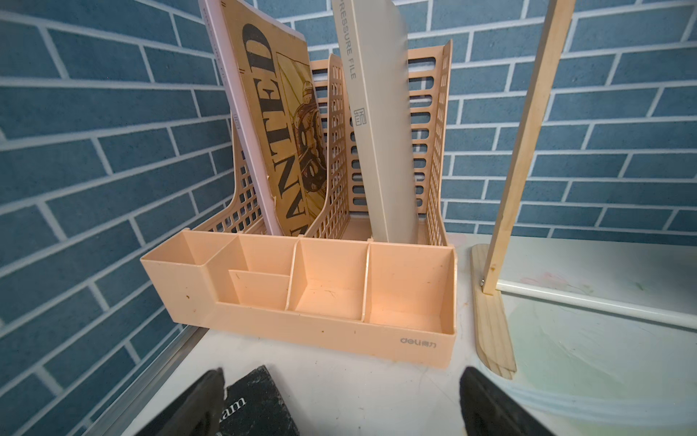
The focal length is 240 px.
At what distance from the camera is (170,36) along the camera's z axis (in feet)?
1.043

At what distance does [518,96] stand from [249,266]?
1.481 ft

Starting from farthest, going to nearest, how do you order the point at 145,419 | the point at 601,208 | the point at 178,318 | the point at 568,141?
1. the point at 601,208
2. the point at 568,141
3. the point at 178,318
4. the point at 145,419

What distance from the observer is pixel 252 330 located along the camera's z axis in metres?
0.269

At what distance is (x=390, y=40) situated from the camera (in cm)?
28.2

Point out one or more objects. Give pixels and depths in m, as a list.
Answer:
- black book (248, 407): 0.209 m
- peach file organiser (309, 333): 0.248 m

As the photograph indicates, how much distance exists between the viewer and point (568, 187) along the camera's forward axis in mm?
406

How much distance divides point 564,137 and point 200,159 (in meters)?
0.561

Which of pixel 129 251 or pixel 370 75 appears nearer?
pixel 370 75

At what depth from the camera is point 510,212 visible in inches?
10.03

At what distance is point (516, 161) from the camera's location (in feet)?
0.765

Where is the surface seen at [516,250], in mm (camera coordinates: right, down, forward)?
(294, 27, 405)

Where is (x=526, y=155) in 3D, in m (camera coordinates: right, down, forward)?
(0.174, -0.068, 0.227)

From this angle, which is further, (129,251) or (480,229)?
(480,229)

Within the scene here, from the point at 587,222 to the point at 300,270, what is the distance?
50.1 centimetres

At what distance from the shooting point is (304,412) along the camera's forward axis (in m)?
0.213

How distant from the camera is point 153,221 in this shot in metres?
0.305

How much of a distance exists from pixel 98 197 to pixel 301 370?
0.265 metres
